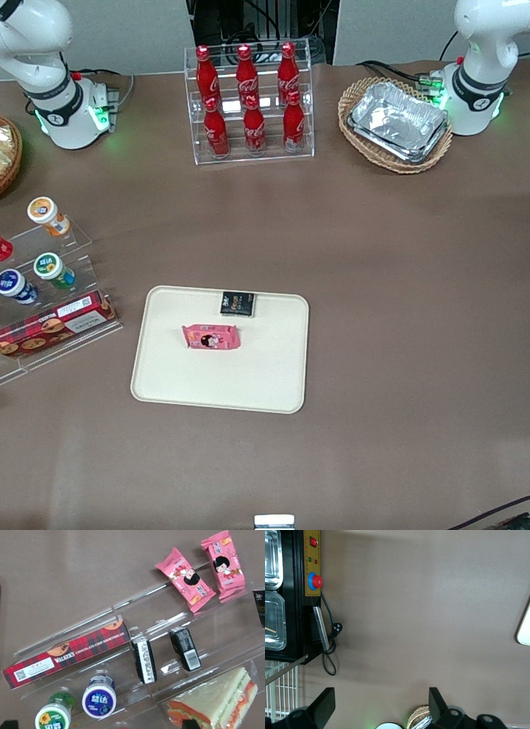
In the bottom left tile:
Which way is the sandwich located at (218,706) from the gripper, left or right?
Right
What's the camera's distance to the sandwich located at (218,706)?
37.9 cm
